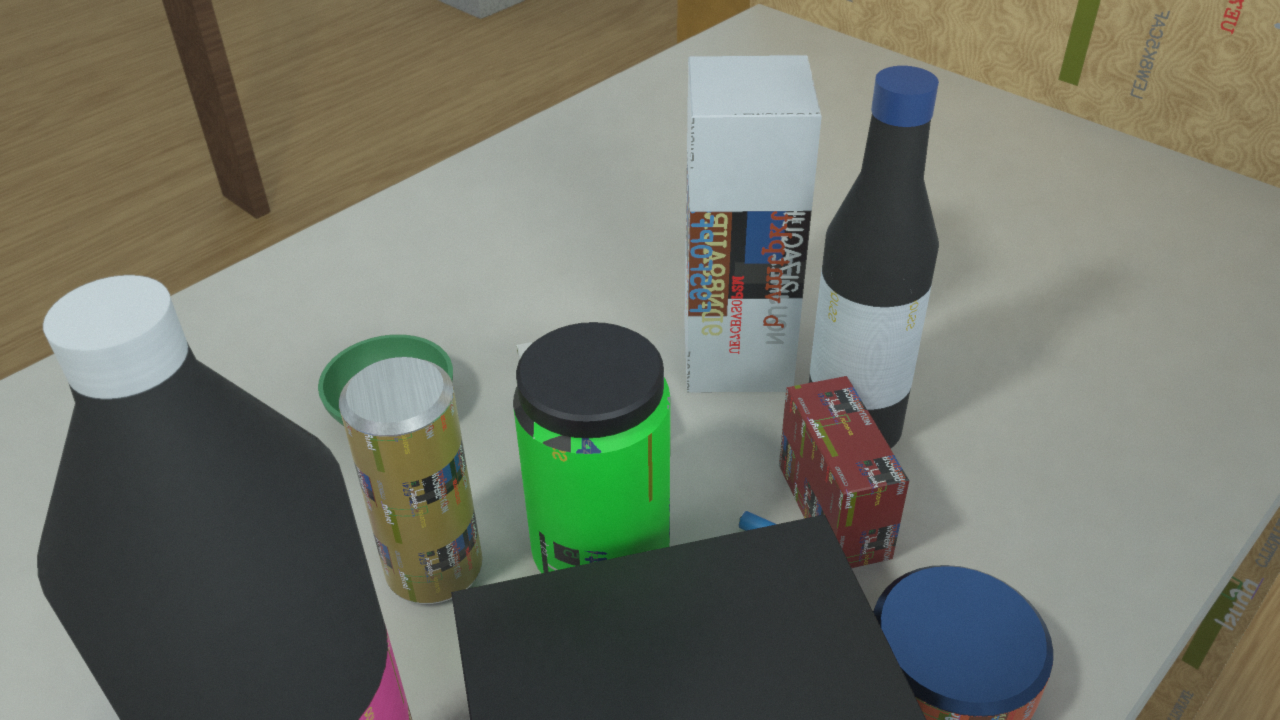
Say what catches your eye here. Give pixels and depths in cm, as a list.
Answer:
- box [747, 218]: 61.8 cm
- bottle [201, 534]: 29.3 cm

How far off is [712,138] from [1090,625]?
320mm

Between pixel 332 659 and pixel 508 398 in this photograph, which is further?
pixel 508 398

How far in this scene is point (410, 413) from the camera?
1.651 ft

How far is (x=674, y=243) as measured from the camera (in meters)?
0.831

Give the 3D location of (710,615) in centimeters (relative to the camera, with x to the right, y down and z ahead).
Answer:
(3.2, 11.6, 50.3)

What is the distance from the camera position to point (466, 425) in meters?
0.688

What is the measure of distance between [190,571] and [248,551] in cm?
1.5

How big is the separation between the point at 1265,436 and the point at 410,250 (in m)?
0.588

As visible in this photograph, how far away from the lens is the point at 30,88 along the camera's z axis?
269.6 centimetres

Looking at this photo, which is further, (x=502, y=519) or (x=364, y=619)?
(x=502, y=519)

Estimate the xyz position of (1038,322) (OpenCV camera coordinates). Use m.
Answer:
(0.272, -0.026, 0.754)

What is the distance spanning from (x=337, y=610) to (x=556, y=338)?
0.230 meters

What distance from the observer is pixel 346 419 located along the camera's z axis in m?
0.506

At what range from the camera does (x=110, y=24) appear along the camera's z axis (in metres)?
2.965

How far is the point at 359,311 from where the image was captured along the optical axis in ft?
2.543

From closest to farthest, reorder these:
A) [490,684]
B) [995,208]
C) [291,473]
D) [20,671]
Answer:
1. [291,473]
2. [490,684]
3. [20,671]
4. [995,208]

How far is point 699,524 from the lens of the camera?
2.050ft
